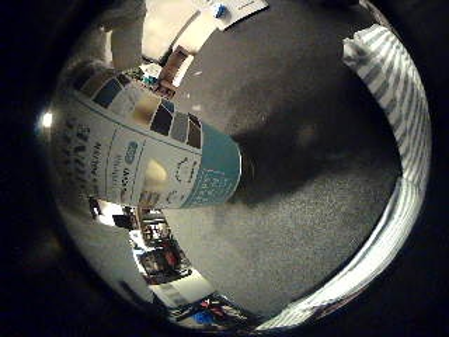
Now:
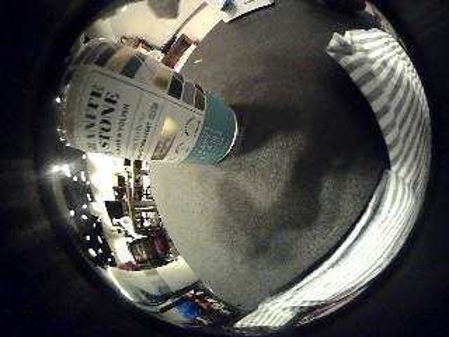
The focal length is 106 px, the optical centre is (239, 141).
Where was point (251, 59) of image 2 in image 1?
[255, 68]
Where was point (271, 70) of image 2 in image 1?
[279, 79]
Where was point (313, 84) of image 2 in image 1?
[326, 92]
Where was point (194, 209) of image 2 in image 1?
[209, 228]
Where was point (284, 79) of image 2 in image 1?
[294, 88]
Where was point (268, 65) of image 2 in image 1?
[275, 73]
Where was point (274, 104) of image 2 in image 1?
[287, 117]
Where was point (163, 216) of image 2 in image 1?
[175, 233]
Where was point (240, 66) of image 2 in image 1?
[244, 76]
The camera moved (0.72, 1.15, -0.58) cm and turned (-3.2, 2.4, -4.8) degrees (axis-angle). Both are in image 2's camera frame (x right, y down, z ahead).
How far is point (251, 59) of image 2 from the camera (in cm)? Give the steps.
In image 1: (255, 68)
Lens distortion: too large to triangulate
Depth by eye ≈ 11.8 cm
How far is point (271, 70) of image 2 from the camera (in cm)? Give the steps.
In image 1: (279, 79)
Lens distortion: too large to triangulate
Depth by eye ≈ 9.8 cm
